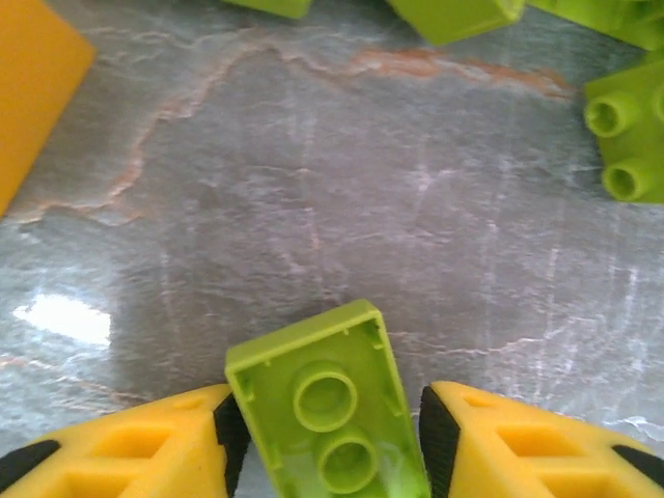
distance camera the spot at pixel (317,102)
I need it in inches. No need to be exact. 3in.
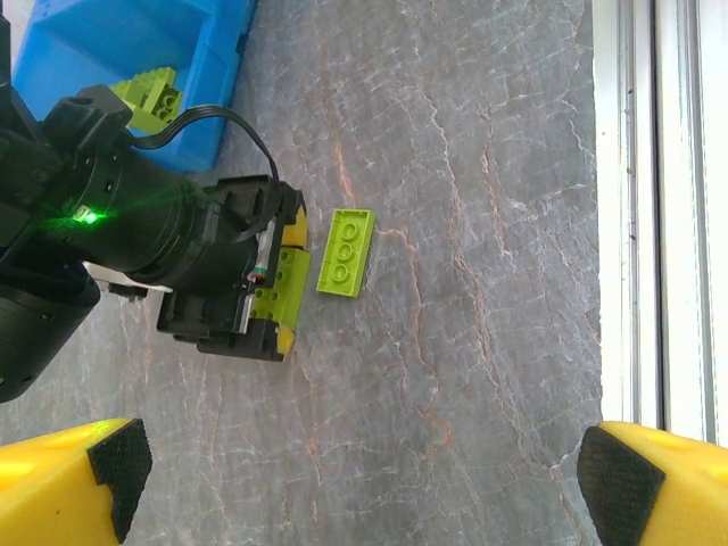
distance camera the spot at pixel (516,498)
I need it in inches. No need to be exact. 10in.
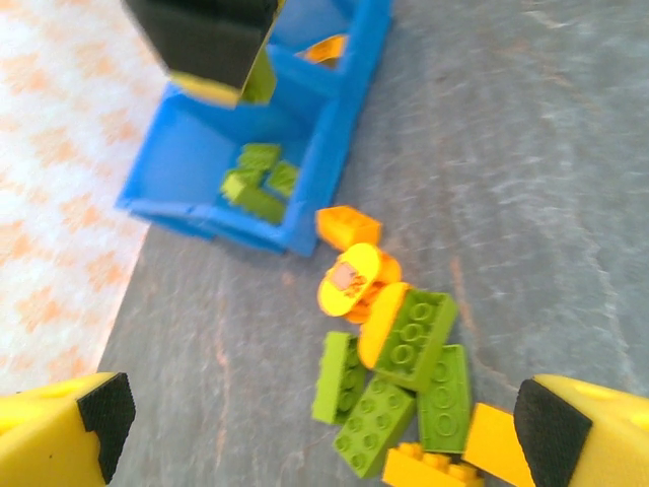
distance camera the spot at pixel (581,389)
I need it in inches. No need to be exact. 3in.
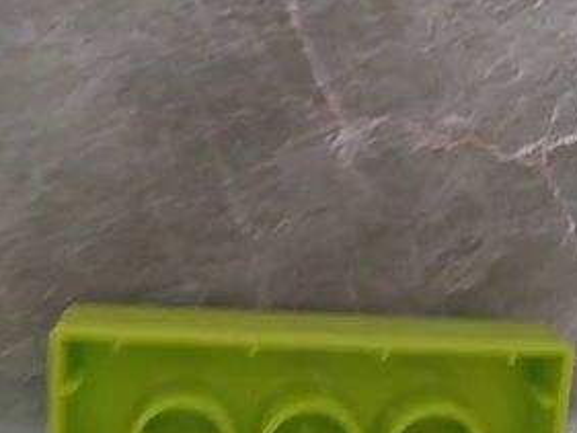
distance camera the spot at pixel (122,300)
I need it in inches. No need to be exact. 4in.
